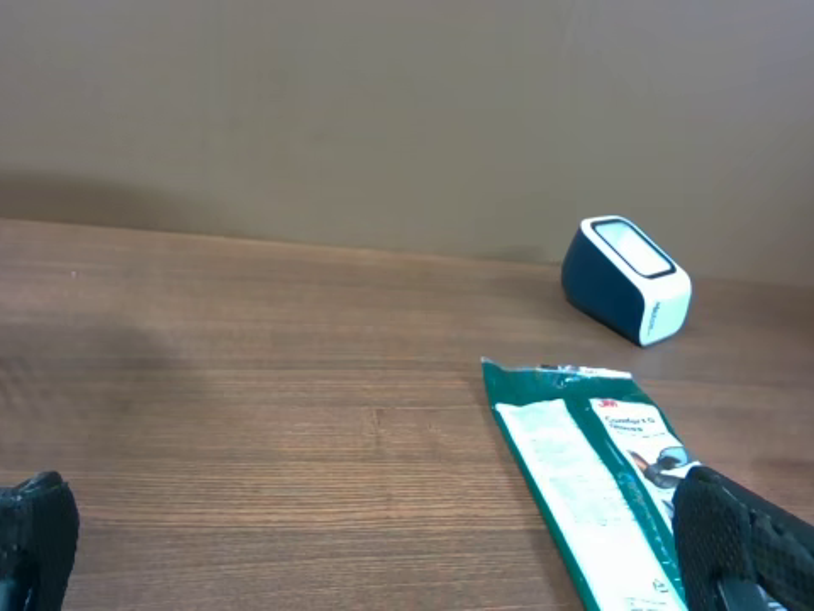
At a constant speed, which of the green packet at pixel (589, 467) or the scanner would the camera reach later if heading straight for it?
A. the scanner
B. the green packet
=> A
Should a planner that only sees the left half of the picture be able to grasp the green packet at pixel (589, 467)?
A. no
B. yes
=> A
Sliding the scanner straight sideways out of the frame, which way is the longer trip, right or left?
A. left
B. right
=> A
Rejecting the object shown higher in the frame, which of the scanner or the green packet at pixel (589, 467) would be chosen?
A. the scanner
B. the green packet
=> B
